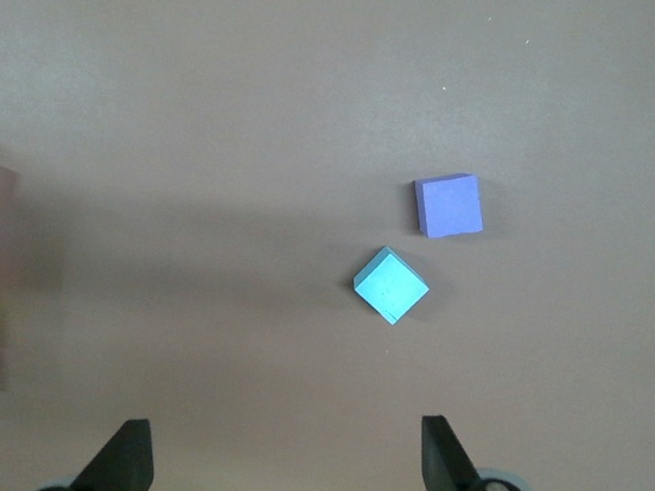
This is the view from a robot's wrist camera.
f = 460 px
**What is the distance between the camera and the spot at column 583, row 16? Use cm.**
51.5 cm

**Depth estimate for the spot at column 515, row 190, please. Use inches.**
21.6 in

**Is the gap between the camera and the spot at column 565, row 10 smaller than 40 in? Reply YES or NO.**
YES

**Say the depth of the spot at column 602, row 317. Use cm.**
56.7 cm

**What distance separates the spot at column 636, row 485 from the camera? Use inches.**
23.6 in

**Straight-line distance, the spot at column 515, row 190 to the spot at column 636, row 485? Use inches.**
16.8 in

